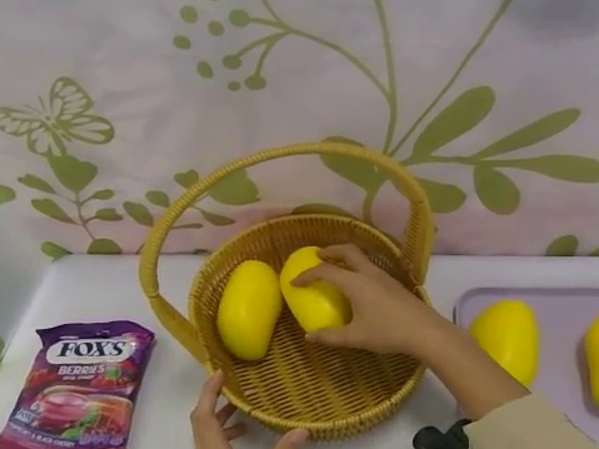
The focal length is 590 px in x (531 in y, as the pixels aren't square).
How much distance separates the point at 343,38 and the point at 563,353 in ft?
1.263

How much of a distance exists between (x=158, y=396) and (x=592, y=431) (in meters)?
0.421

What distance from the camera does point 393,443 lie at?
52.8 cm

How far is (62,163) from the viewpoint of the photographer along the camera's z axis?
621 mm

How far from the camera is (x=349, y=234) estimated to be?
2.139ft

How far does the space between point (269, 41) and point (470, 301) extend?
35.0 centimetres

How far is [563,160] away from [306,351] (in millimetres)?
331

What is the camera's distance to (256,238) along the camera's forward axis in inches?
25.87

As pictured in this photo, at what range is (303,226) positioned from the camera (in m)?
0.671

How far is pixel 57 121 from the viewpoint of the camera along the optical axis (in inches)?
22.57

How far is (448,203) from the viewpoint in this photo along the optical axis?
61.3 cm

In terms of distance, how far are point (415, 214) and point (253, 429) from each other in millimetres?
278

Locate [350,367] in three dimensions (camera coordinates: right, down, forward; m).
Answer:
(0.052, 0.161, 0.579)

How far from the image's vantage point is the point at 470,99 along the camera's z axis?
19.94 inches

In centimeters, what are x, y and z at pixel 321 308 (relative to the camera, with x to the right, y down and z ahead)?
(2.0, 8.8, 54.4)

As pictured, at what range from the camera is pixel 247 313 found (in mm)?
582

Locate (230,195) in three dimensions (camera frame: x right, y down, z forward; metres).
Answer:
(-0.072, -0.032, 0.636)
